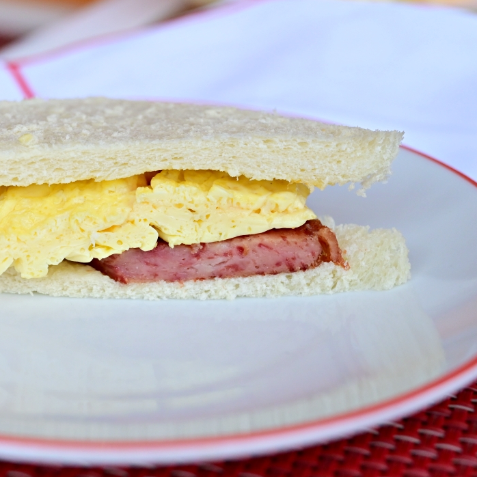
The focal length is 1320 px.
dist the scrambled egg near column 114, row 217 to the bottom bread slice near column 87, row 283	0.7 inches
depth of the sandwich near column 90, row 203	13.1 inches
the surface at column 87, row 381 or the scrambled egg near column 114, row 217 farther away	the scrambled egg near column 114, row 217
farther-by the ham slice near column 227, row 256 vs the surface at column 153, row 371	2.0 inches
